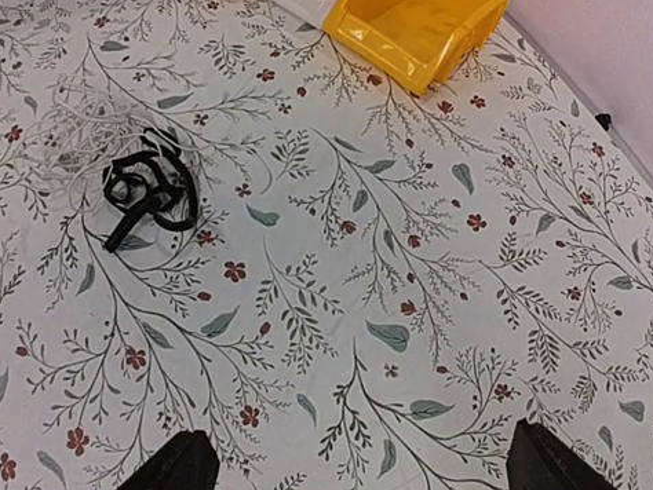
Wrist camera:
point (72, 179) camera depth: 0.352 metres.
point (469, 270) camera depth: 0.361 metres.
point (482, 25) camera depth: 0.409 metres.
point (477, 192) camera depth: 0.394 metres.
